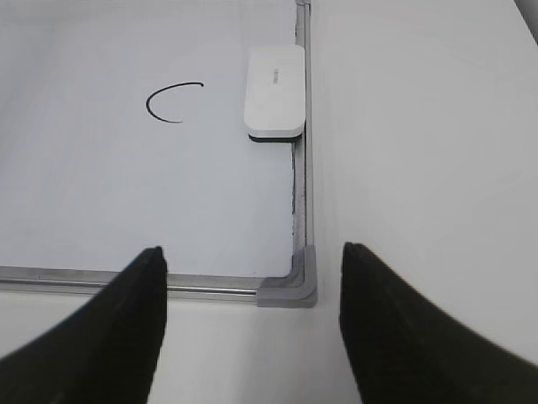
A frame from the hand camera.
Does the white eraser lie closer than 400 millimetres to the tips of the claw? (yes/no) -> yes
Is the large white dry-erase blackboard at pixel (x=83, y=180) on the gripper's right or left side? -> left
Is the large white dry-erase blackboard beyond where the jaws end up after a 500 millimetres advance along their pointing direction? (yes/no) -> no
